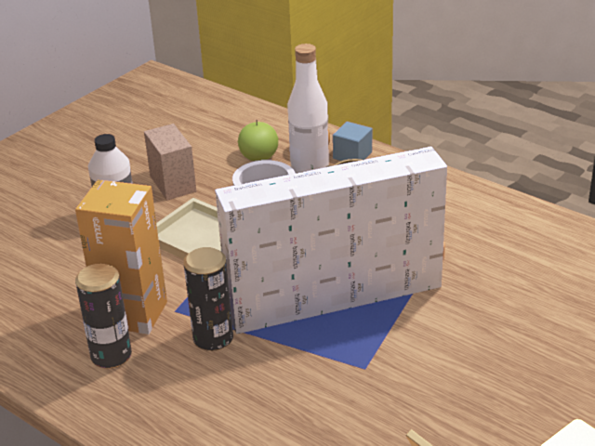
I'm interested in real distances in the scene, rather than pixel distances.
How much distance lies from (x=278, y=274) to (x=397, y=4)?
8.464 feet

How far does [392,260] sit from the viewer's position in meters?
1.435

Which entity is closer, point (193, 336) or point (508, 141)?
point (193, 336)

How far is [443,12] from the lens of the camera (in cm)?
380.4

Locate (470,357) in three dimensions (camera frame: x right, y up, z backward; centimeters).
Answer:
(21.9, -17.0, -137.3)

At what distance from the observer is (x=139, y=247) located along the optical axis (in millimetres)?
1363

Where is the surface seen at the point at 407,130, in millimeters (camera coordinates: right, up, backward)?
(373, 313, -3675)

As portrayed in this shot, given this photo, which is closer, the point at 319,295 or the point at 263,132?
the point at 319,295

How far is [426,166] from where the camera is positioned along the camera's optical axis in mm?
1375

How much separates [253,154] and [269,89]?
1.078 metres

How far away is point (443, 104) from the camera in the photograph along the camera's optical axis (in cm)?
381.1

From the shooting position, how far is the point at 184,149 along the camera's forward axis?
1654 millimetres

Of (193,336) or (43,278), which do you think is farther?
(43,278)

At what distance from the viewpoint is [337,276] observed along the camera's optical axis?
1422 millimetres

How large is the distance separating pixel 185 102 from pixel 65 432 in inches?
31.67

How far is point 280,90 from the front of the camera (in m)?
2.769

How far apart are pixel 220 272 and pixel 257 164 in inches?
14.76
